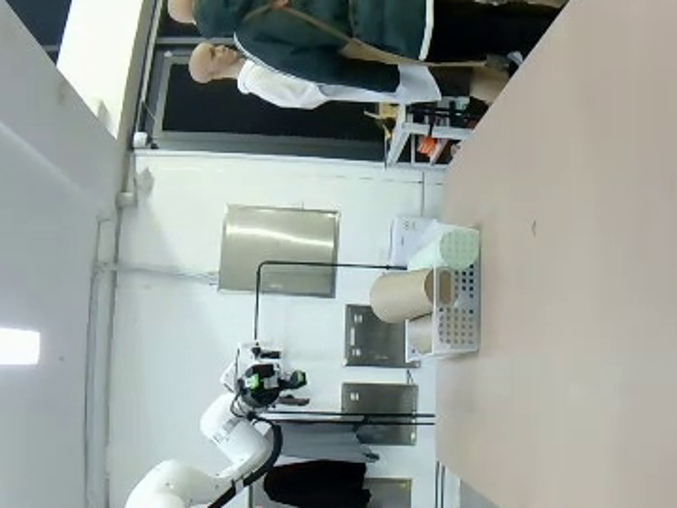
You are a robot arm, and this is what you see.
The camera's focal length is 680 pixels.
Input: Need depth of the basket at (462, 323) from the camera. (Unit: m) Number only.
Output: 1.095
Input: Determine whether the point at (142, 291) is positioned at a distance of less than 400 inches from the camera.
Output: yes
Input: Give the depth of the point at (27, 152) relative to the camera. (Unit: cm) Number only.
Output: 307.0
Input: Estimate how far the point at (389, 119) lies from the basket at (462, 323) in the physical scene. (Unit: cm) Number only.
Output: 287.2
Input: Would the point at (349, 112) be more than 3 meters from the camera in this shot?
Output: yes
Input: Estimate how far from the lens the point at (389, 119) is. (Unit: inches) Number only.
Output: 150.8
